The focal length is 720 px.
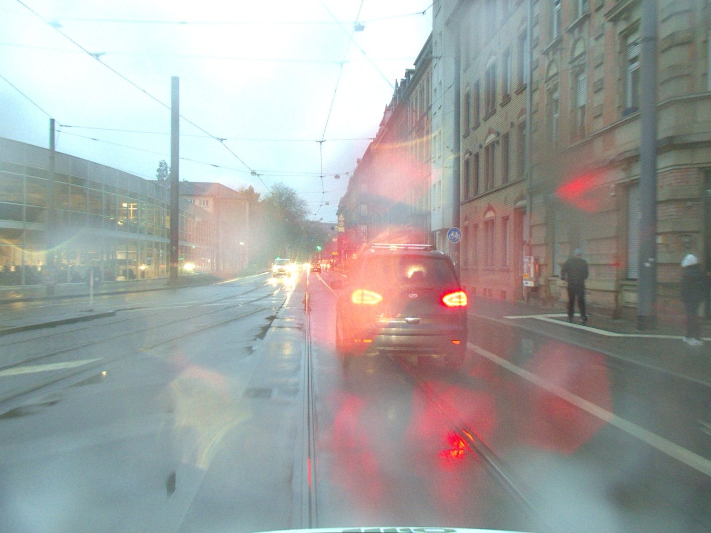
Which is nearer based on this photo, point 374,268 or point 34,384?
point 34,384

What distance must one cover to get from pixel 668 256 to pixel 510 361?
257 inches

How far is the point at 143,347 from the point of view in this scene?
40.5 ft

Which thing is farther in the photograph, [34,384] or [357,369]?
[357,369]

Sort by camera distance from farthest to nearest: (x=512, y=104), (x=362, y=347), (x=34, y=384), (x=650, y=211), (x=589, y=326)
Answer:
(x=512, y=104), (x=589, y=326), (x=650, y=211), (x=362, y=347), (x=34, y=384)

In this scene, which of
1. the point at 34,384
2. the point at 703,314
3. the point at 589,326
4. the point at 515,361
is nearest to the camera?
the point at 34,384

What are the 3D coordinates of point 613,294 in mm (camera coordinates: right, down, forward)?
(6856, 710, 19005)

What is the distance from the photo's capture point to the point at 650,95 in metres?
15.3

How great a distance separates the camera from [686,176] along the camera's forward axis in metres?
15.6

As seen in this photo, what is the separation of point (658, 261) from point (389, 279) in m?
8.81

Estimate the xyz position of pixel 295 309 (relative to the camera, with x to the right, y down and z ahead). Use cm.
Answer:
(-79, 55, 955)

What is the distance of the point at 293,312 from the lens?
953 centimetres

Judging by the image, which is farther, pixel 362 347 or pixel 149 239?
pixel 149 239

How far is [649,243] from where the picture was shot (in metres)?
15.3

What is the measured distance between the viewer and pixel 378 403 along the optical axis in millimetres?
9474

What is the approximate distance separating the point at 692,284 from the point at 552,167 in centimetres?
1185

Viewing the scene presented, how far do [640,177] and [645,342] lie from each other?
547cm

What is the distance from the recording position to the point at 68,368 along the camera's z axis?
1001cm

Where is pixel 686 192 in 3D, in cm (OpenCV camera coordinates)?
(721, -154, 1556)

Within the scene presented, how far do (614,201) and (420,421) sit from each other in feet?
38.1

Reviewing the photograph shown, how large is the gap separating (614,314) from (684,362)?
7716 mm

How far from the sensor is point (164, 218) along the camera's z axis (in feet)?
190

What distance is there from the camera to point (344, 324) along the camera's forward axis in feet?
31.5
